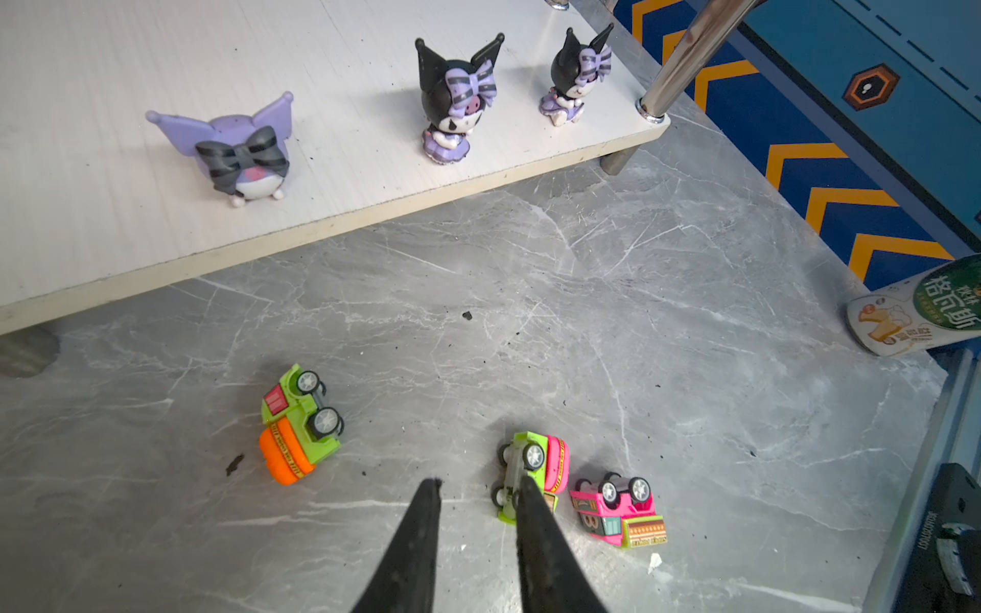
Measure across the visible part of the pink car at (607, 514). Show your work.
True size ≈ 4.6 cm
Opposite edges: (582, 521), (653, 503)
Size in pixels = √((653 - 582)² + (521 - 503)²) = 73 px
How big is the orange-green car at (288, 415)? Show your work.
True size ≈ 4.2 cm
Opposite edges: (272, 389), (319, 462)
Size in pixels = √((319 - 272)² + (462 - 389)²) = 87 px
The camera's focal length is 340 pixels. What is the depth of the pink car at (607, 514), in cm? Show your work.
Depth = focal length × true size / size in pixels = 340 × 4.6 / 73 = 21.4 cm
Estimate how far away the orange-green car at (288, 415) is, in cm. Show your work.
Depth = focal length × true size / size in pixels = 340 × 4.2 / 87 = 16.4 cm
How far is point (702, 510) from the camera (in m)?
0.246
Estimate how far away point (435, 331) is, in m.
0.244
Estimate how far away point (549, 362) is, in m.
0.260
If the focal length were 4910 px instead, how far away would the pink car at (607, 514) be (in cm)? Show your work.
Depth = focal length × true size / size in pixels = 4910 × 4.6 / 73 = 309.4 cm
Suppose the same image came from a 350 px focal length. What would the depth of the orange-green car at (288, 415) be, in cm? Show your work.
Depth = focal length × true size / size in pixels = 350 × 4.2 / 87 = 16.9 cm
